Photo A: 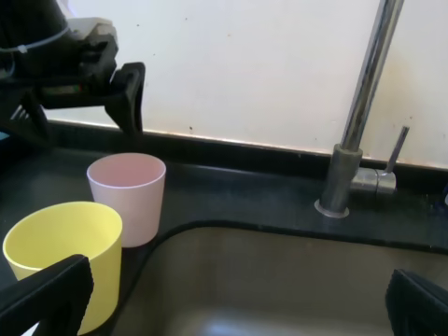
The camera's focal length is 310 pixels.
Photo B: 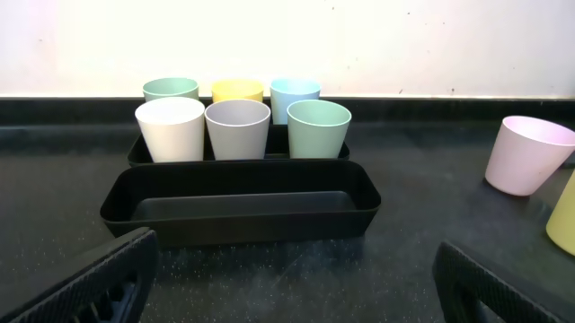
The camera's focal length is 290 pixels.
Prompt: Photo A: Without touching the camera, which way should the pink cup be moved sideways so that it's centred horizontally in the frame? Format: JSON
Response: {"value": "right"}

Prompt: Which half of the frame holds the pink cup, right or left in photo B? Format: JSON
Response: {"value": "right"}

